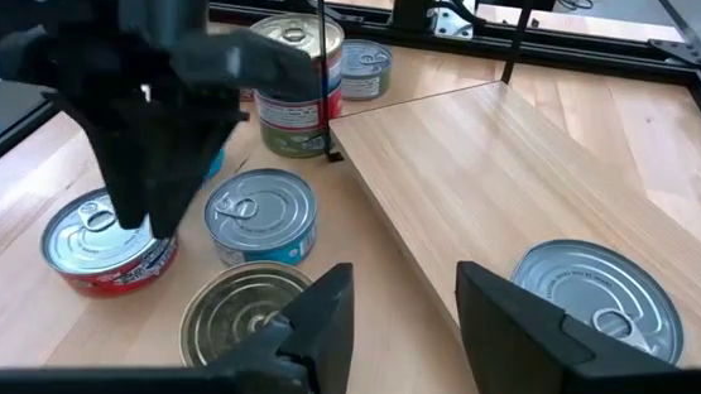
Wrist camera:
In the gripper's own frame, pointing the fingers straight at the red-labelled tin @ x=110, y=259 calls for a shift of 18.2cm to the left and 7.3cm down.
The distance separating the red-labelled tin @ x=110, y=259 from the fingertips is 25.1cm.
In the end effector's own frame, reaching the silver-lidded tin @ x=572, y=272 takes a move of 10.9cm to the right, 5.4cm down and 10.6cm forward.
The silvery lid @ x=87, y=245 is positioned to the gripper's left.
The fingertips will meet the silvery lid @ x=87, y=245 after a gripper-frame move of 20.4cm to the left, 6.8cm down and 16.9cm forward.
